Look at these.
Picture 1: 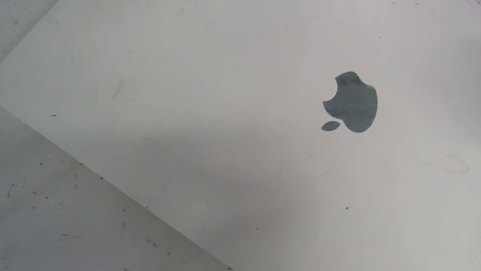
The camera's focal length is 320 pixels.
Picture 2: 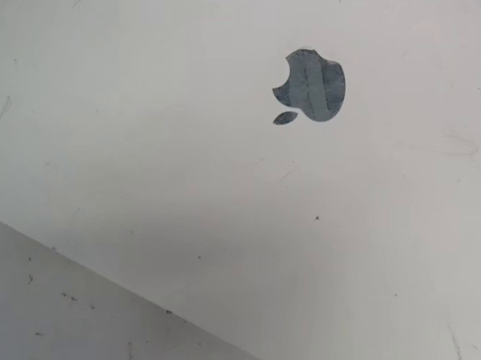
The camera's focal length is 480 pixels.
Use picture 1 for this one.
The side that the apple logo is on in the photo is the right.
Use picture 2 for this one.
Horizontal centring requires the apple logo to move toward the left.
